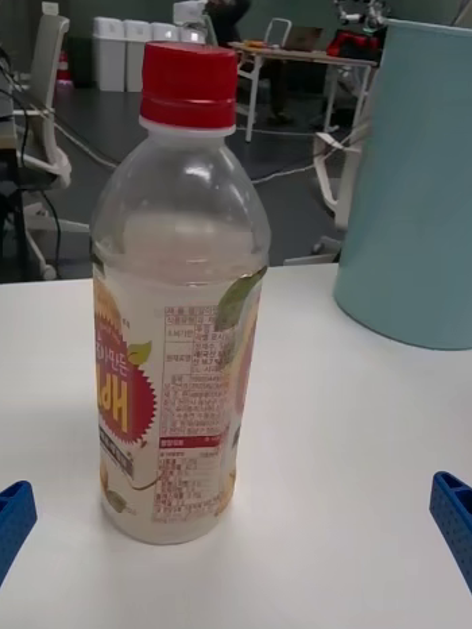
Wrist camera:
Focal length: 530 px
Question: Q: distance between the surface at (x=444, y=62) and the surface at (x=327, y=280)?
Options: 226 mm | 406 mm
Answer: 226 mm

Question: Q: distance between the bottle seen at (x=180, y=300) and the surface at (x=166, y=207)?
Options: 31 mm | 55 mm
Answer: 31 mm

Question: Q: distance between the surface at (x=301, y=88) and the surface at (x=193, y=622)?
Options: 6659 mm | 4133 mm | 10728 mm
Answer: 6659 mm

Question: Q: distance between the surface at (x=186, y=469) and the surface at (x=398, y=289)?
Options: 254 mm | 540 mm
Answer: 254 mm

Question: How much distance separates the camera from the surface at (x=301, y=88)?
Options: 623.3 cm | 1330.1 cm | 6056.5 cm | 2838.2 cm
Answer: 623.3 cm

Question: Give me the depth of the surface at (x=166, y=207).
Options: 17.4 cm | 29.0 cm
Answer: 17.4 cm

